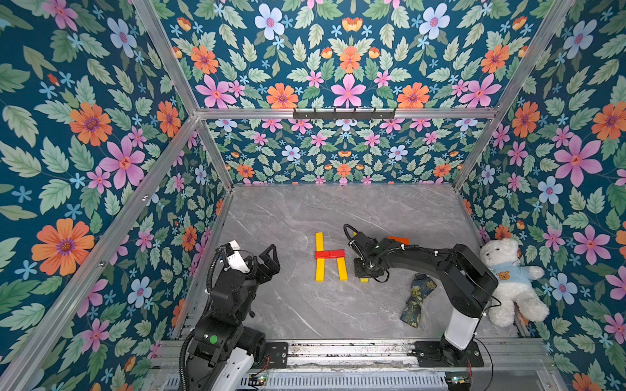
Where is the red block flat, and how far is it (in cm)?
(318, 254), 98.2 cm
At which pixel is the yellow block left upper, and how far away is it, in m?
(320, 271), 0.917 m
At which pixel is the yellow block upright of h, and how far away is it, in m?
(319, 237), 1.021 m
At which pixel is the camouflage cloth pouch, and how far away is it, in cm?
(411, 311), 81.1 cm
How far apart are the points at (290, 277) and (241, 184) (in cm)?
61.4
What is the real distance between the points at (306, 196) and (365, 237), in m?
0.505
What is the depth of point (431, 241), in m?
1.019
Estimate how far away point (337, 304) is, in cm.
85.8
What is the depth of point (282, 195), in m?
1.189
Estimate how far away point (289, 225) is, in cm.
107.3
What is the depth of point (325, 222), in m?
1.081
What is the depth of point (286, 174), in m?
1.213
